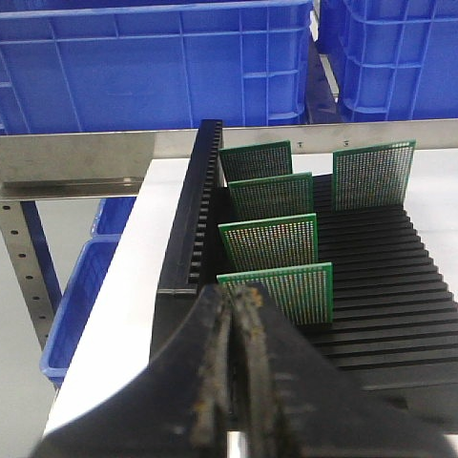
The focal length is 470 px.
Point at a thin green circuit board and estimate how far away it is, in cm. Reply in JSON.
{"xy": [370, 176], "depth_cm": 37.7}
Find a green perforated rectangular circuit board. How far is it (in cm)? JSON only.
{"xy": [273, 242], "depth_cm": 30.0}
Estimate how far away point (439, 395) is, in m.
0.25
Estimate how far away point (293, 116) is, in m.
0.57
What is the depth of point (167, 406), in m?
0.07
